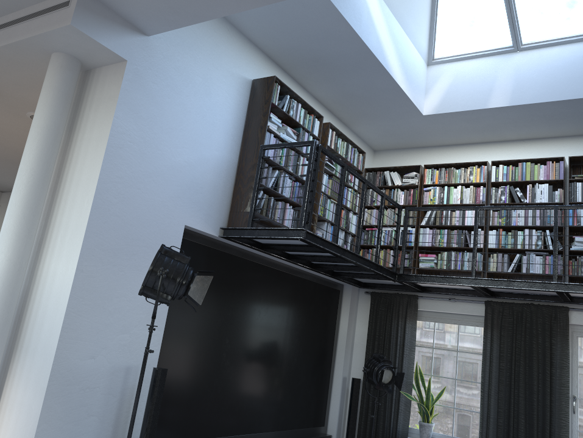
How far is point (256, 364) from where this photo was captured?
19.4 feet

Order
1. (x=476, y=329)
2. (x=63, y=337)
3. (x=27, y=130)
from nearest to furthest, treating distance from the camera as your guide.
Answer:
1. (x=63, y=337)
2. (x=27, y=130)
3. (x=476, y=329)

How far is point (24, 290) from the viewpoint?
4181 mm

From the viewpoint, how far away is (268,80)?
18.1ft

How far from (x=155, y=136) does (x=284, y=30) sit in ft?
5.89

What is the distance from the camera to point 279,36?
546 centimetres

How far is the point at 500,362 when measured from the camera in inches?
252

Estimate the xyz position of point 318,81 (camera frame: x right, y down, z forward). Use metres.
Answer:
(0.32, -1.62, 6.28)

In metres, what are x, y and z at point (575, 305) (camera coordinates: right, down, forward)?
(3.28, 1.00, 6.25)

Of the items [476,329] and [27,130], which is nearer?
[27,130]

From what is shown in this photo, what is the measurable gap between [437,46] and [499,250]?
2.67 m

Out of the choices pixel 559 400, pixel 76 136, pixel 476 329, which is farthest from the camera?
pixel 476 329

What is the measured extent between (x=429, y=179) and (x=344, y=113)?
1483 millimetres

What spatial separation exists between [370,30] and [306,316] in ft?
11.4

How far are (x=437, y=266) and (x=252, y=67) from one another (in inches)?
139

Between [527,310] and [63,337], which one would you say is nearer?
[63,337]

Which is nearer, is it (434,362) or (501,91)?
(501,91)

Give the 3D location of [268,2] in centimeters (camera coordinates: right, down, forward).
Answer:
(-16, -153, 376)

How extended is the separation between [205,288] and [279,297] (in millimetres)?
2621

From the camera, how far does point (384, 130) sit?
7.42 metres

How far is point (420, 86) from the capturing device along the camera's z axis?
6666mm

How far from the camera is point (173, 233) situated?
471 centimetres

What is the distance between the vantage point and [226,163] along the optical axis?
531 centimetres
